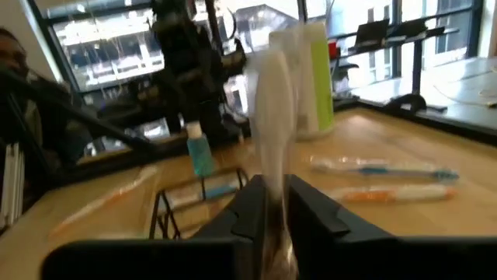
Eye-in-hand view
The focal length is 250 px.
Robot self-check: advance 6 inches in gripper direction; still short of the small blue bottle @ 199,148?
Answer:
Yes
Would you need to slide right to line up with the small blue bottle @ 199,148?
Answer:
No
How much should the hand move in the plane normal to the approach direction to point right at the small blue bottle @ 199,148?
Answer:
Left by 4.1 inches, down by 4.4 inches
